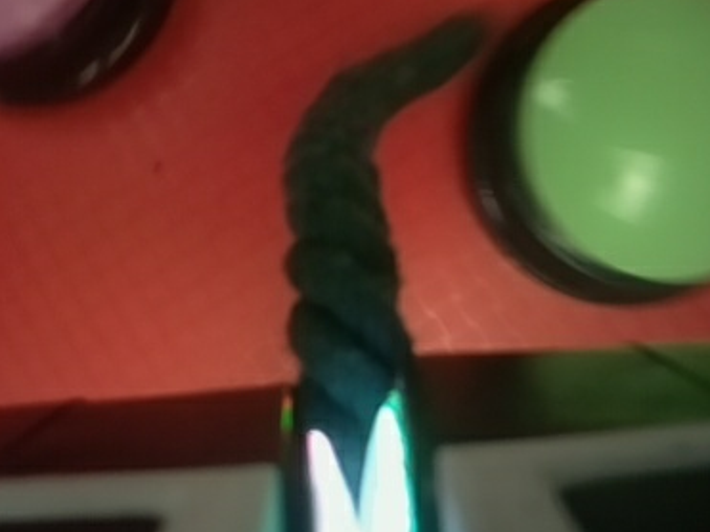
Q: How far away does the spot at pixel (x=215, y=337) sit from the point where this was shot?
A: ~6.5 inches
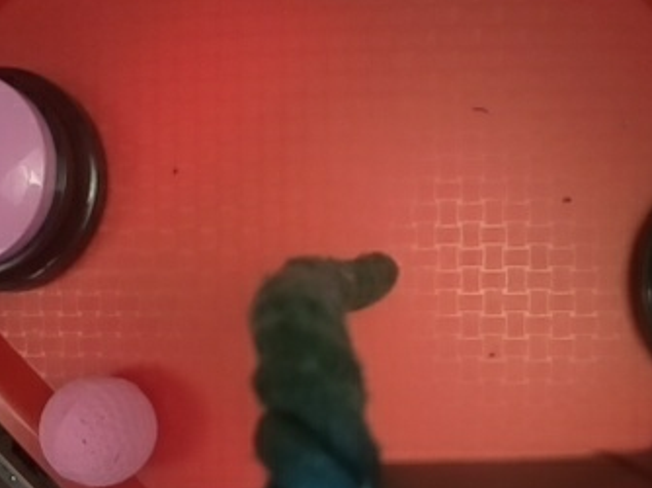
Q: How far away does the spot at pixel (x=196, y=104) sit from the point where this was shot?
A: ~9.5 inches
